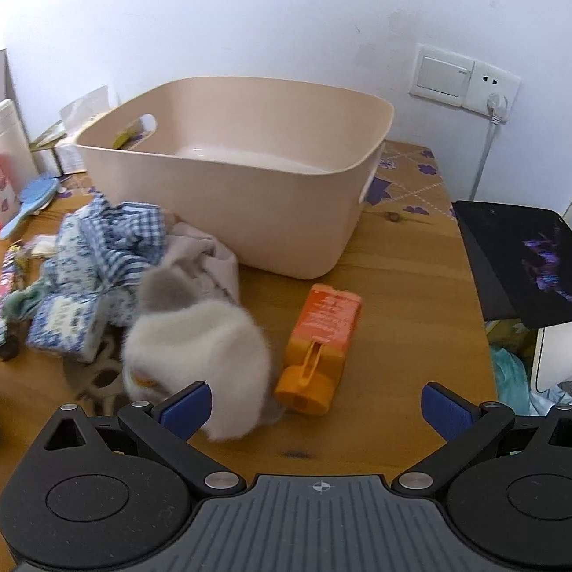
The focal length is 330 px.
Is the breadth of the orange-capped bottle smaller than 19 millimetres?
No
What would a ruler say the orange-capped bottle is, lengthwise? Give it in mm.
75 millimetres.
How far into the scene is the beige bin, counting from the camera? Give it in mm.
Approximately 186 millimetres.
